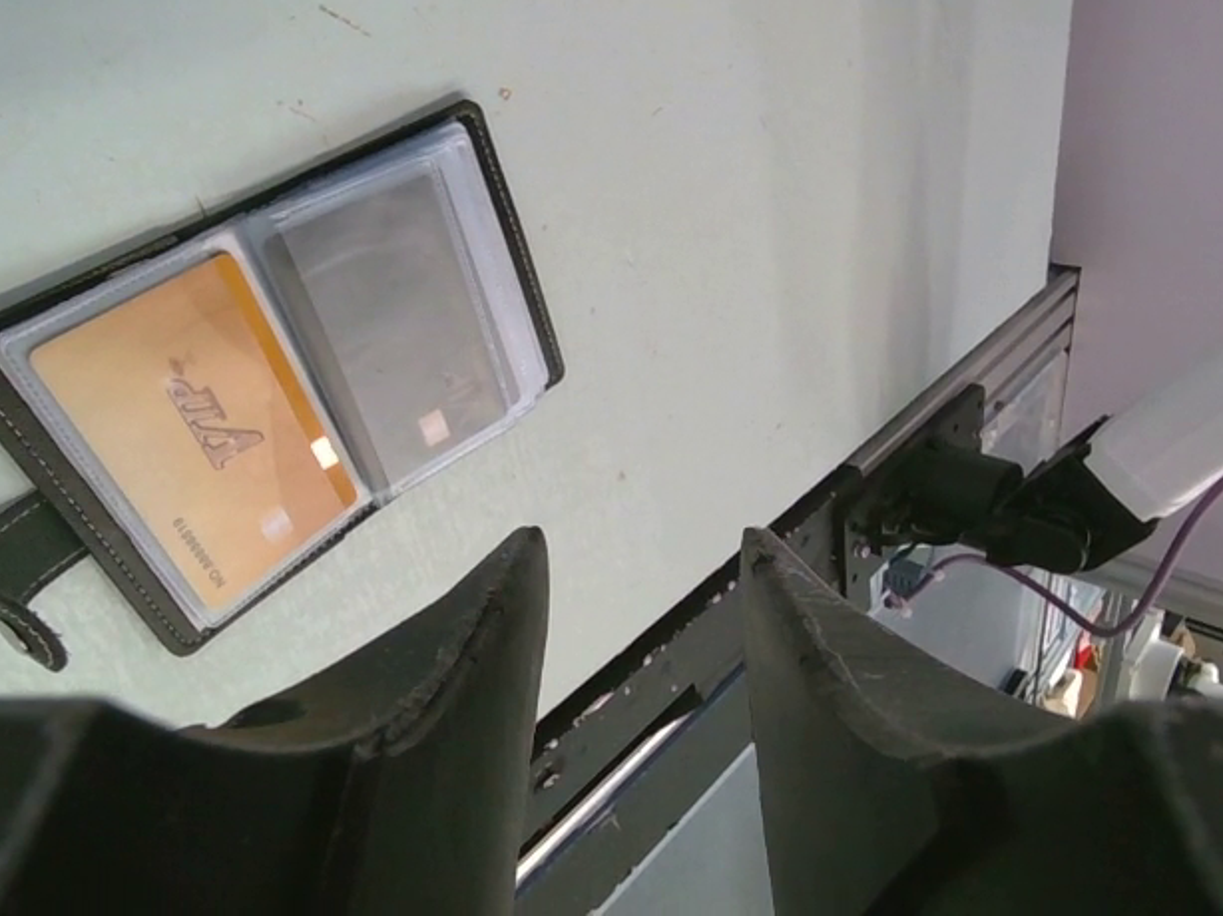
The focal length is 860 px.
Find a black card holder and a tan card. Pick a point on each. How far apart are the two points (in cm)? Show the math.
Black card holder: at (56, 526), depth ≈ 21.2 cm
Tan card: at (168, 377), depth ≈ 21.7 cm
Gap in the image plane ≈ 4.5 cm
Depth gap = 21.7 − 21.2 = 0.5 cm
Total distance = √(gap in the image plane² + depth gap²) = √(4.5² + 0.5²) = 4.5 cm
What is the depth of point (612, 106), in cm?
31.5
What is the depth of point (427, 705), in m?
0.074
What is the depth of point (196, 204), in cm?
21.9
